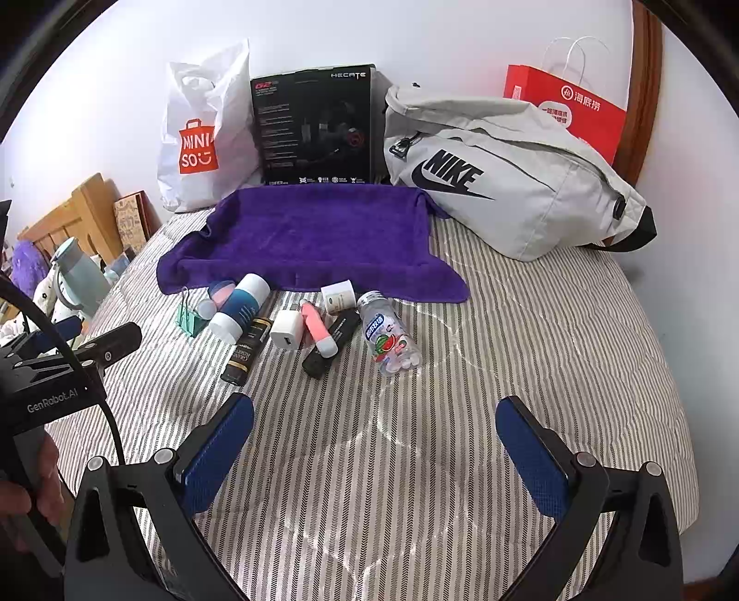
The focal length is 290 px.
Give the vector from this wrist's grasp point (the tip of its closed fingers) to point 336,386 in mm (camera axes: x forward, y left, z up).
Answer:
(109, 35, -25)

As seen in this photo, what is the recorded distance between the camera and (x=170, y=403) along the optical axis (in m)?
0.215

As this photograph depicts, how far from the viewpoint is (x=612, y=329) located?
278mm

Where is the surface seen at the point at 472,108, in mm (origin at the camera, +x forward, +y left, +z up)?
(308, -137, 291)

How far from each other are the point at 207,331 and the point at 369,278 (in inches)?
7.45

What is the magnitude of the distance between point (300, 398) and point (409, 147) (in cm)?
39.3

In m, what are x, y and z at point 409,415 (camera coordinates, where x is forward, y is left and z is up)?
(0.220, -0.027, -0.082)

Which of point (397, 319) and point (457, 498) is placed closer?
point (457, 498)

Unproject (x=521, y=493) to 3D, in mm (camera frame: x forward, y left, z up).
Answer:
(171, -115, -141)

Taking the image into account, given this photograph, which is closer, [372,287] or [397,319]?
[397,319]

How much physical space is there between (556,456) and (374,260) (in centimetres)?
30.3

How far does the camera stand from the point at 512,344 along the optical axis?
265 mm

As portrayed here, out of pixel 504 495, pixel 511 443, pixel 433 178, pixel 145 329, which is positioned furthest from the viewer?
pixel 433 178

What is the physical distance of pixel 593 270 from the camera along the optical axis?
354mm

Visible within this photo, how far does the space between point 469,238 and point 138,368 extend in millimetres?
467

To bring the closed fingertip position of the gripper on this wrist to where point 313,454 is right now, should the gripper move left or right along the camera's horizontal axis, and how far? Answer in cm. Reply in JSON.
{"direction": "left", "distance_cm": 4.9}

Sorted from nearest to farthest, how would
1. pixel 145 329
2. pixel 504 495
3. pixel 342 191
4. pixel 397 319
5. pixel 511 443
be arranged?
pixel 511 443 → pixel 504 495 → pixel 397 319 → pixel 145 329 → pixel 342 191

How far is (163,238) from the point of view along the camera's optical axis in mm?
409

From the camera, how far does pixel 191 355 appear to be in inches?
10.06

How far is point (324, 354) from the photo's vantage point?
0.238 m

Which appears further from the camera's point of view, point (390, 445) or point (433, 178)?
point (433, 178)

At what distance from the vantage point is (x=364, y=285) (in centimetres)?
29.9

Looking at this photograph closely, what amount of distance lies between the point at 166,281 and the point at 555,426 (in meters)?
0.472

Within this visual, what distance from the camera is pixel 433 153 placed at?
35.9cm

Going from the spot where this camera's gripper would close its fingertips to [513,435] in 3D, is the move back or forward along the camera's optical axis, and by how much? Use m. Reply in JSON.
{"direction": "back", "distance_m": 0.039}

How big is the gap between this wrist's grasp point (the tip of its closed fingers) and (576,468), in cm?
9.1

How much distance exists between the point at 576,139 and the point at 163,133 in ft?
2.210
